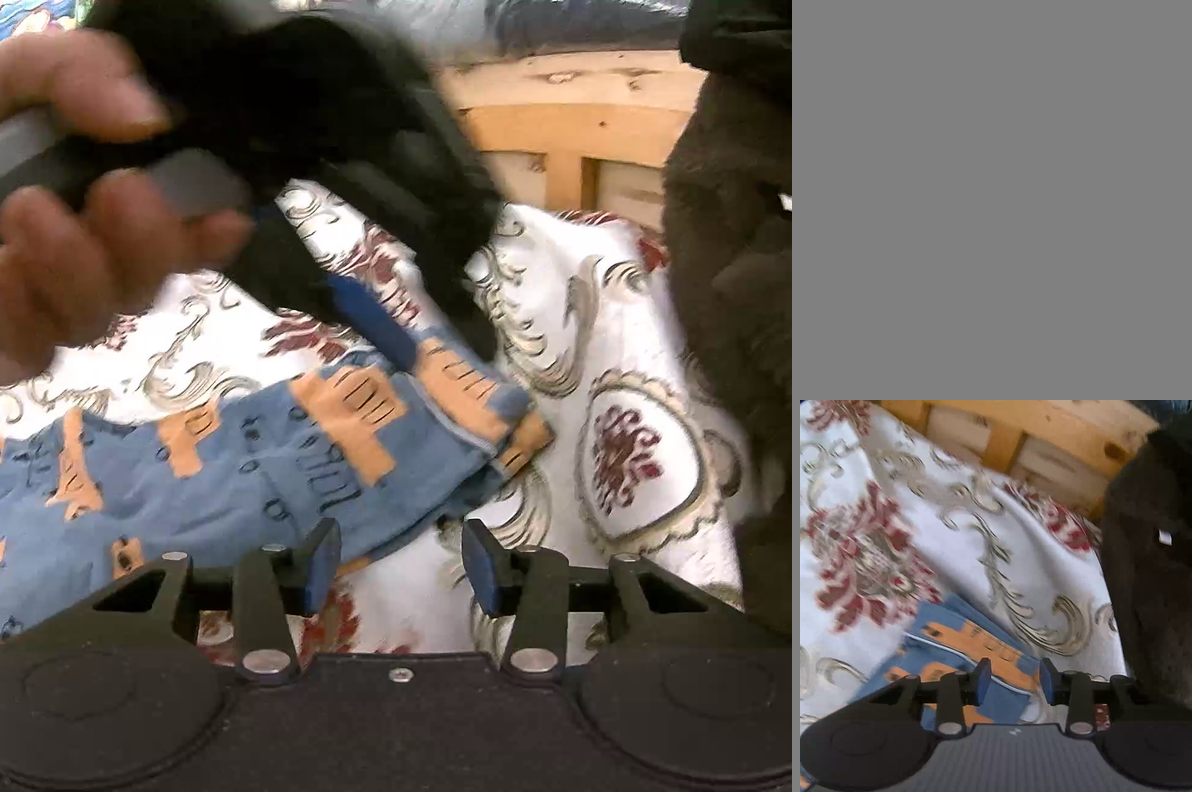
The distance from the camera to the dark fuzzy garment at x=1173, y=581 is 178 mm.
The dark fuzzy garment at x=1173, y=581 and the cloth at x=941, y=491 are 264 mm apart.
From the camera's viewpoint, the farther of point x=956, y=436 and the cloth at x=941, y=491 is point x=956, y=436.
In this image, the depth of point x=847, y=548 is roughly 206 mm.
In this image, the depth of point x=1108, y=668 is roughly 184 mm.
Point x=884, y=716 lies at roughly 59 mm from the camera.
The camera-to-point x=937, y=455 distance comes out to 247 mm.
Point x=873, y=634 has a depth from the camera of 185 mm.
